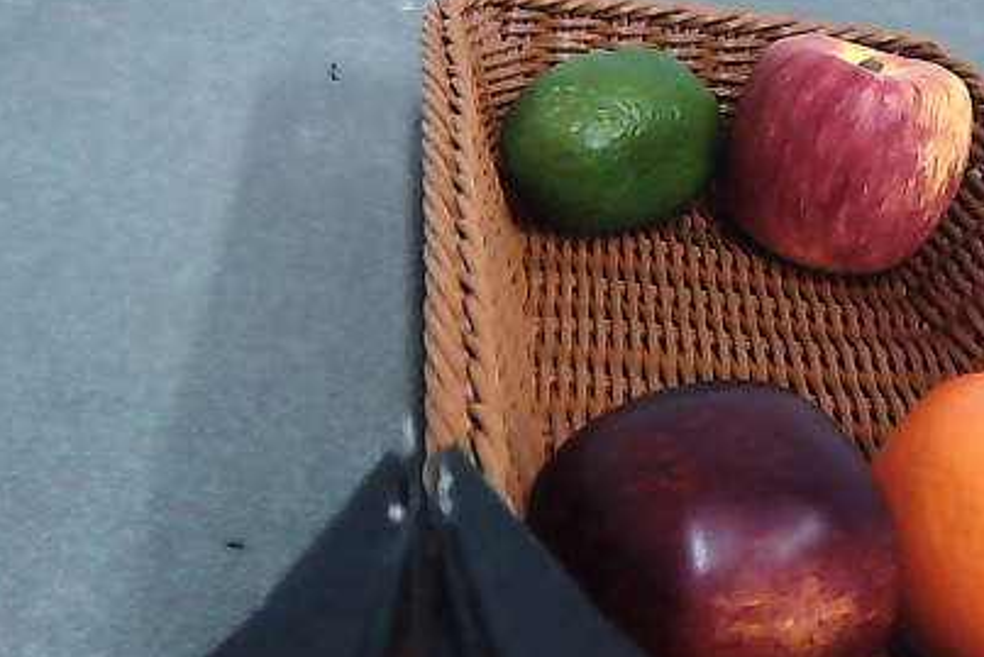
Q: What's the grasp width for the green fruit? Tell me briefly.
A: About 70 millimeters, judging by the image.
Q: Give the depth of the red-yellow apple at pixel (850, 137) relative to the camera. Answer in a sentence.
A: The red-yellow apple at pixel (850, 137) sits about 328 millimeters away.
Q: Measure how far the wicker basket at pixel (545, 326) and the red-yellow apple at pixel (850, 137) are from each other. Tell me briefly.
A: approx 106 millimeters
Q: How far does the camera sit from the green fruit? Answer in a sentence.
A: It's roughly 336 millimeters from the lens.
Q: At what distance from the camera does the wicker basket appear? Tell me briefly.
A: Roughly 325 millimeters.
